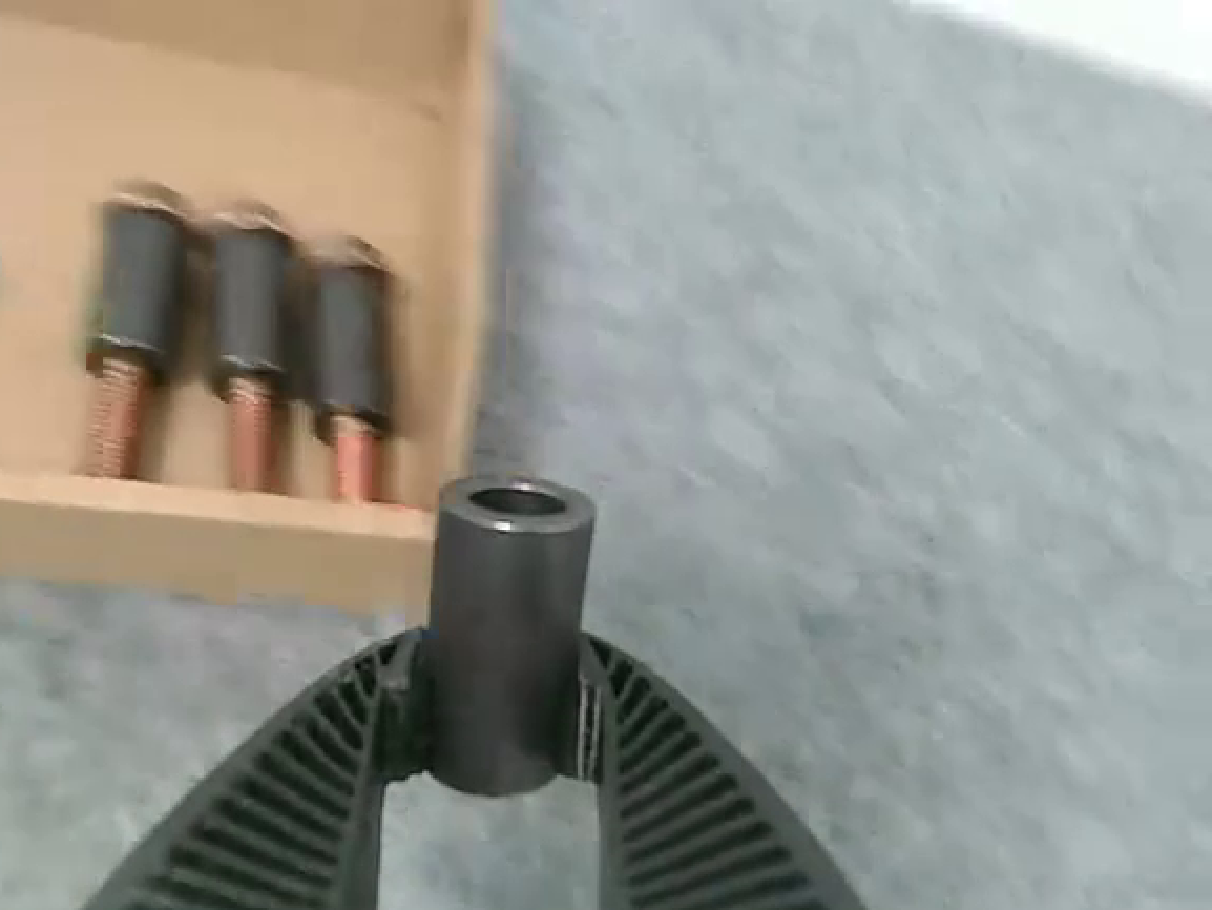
What's the spatial distance between the cardboard box at (185,536) and the dark sleeve at (503,618)?
1. 3.2 inches 2. 11.4 inches 3. 6.0 inches 4. 1.7 inches
1
To pick up the dark sleeve, how wide is it across, in inches?
0.8 inches
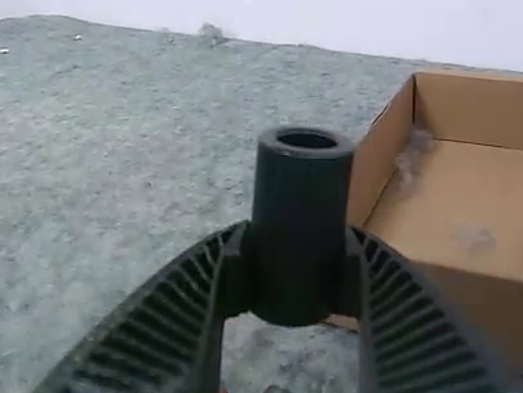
What's the spatial distance between the box at (497,192) and the black sleeve at (300,217)?
1. 16.6 inches 2. 8.4 inches 3. 32.8 inches
2
To pick up the black sleeve, how wide is it across?
1. 1.3 inches 2. 0.7 inches 3. 2.5 inches
2
